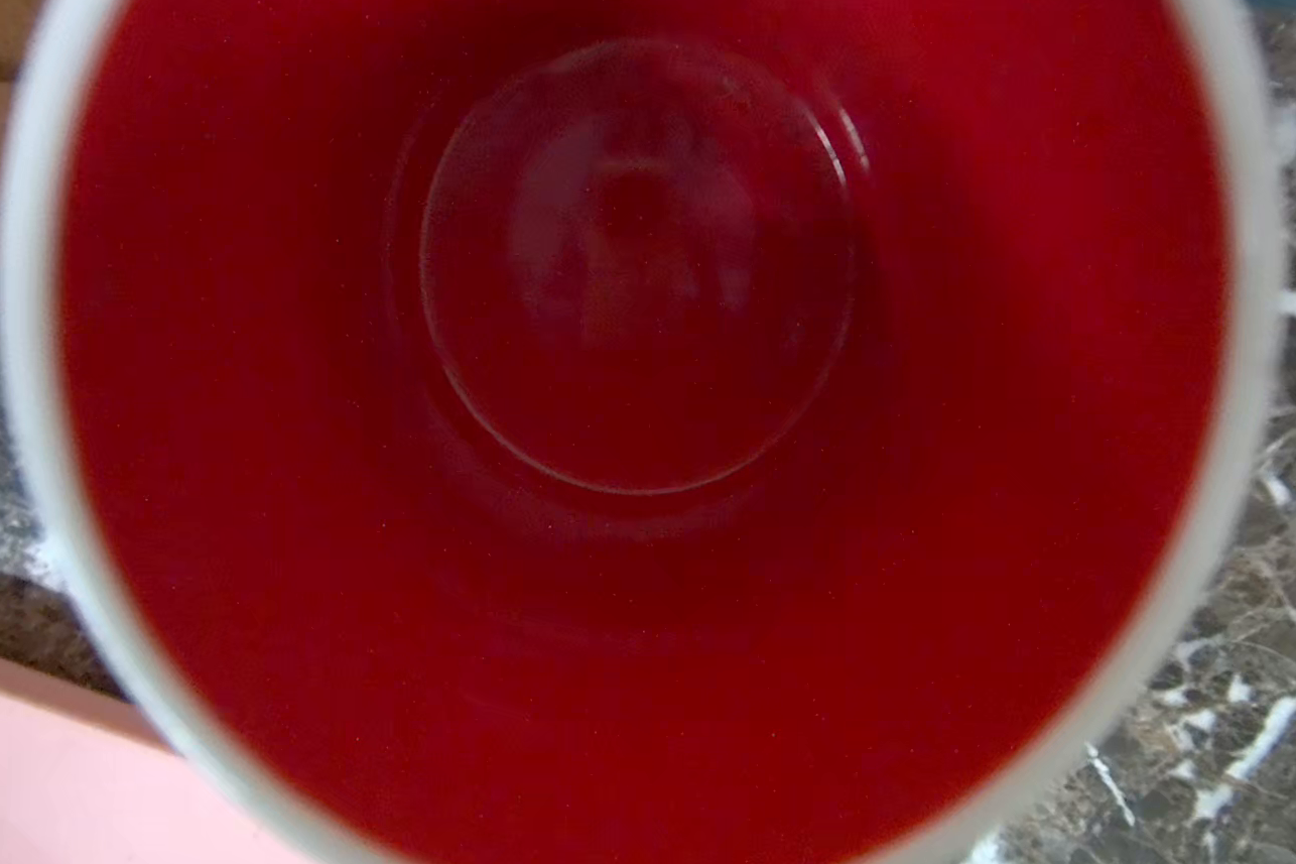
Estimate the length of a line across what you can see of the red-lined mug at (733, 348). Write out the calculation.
Real size: about 8.1 cm
Edge pixels: (3, 348), (1275, 348)
Size in the image = 1275 - 3 = 1272 px
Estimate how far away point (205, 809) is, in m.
0.16
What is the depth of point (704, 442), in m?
0.12
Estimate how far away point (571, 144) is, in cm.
11.4
